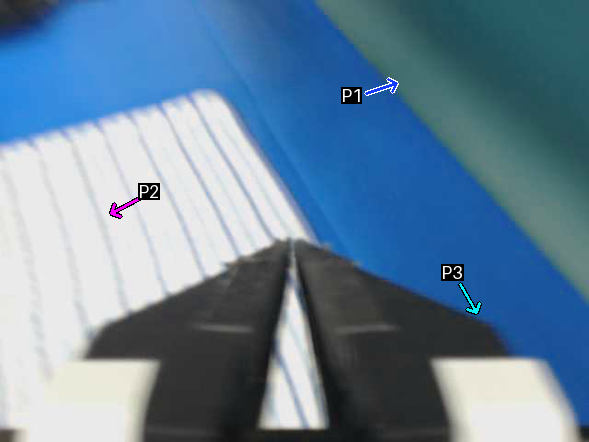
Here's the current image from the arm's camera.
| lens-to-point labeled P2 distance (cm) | 44 |
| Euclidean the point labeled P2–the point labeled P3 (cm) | 27 |
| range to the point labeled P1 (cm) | 55 |
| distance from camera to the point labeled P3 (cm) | 38 |
